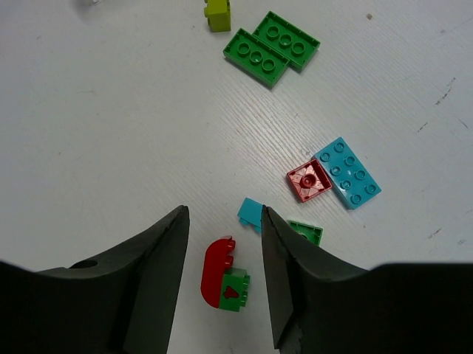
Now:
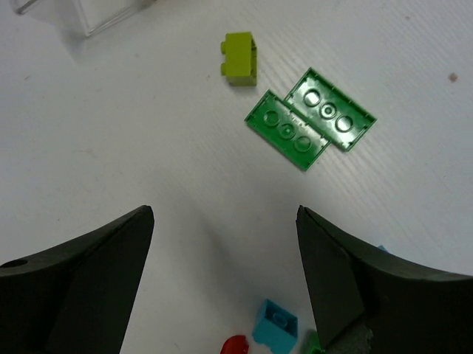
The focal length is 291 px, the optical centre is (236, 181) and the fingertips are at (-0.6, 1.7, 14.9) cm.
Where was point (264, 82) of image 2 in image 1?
[237, 27]
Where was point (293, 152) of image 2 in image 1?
[262, 72]
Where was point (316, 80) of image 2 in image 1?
[275, 19]
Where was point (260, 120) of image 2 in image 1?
[235, 50]
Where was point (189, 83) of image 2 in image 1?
[178, 33]
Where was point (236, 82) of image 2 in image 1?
[216, 27]
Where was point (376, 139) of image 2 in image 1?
[321, 61]
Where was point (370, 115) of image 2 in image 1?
[315, 40]
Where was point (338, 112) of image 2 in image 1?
[292, 40]
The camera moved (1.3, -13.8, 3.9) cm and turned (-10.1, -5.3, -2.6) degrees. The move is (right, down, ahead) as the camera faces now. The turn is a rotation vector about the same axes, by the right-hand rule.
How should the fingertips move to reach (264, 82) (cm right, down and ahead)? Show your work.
In image 1: (237, 27)
Lens distortion: small
Without the rotation = (237, 27) rotated by (10.1, 5.3, 2.6) degrees = (275, -47)
Disparity in y = -47 - 82 = -129 px
Pixels from centre = -47 - 181 = -228 px
Depth = (focal length · move down - pixels from centre · move ahead) / disparity = (291 · (-13.8) - (-228) · 3.9) / (-129) = (-4015.8 - (-889.2)) / (-129) = -3126.6 / (-129) = 24.2 cm
Right of the camera = (x - centre x) · depth / focal length = (264 - 236) · 24.2 / 291 = 2.3 cm
Down from the camera = (y - centre y) · depth / focal length = (82 - 181) · 24.2 / 291 = -8.2 cm
Offset = (right, down, depth) - fingertips = (2.3, -8.2, 24.2) - (-0.6, 1.7, 14.9) = (2.9, -9.9, 9.3) cm
Would closing now pinch that exact spot? no
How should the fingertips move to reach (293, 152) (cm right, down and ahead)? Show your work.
In image 1: (262, 72)
Lens distortion: small
Without the rotation = (262, 72) rotated by (10.1, 5.3, 2.6) degrees = (300, 9)
Disparity in y = 9 - 152 = -143 px
Pixels from centre = 9 - 181 = -172 px
Depth = (focal length · move down - pixels from centre · move ahead) / disparity = (291 · (-13.8) - (-172) · 3.9) / (-143) = (-4015.8 - (-670.8)) / (-143) = -3345 / (-143) = 23.4 cm
Right of the camera = (x - centre x) · depth / focal length = (293 - 236) · 23.4 / 291 = 4.6 cm
Down from the camera = (y - centre y) · depth / focal length = (152 - 181) · 23.4 / 291 = -2.3 cm
Offset = (right, down, depth) - fingertips = (4.6, -2.3, 23.4) - (-0.6, 1.7, 14.9) = (5.2, -4.0, 8.5) cm
Would closing now pinch that exact spot? no
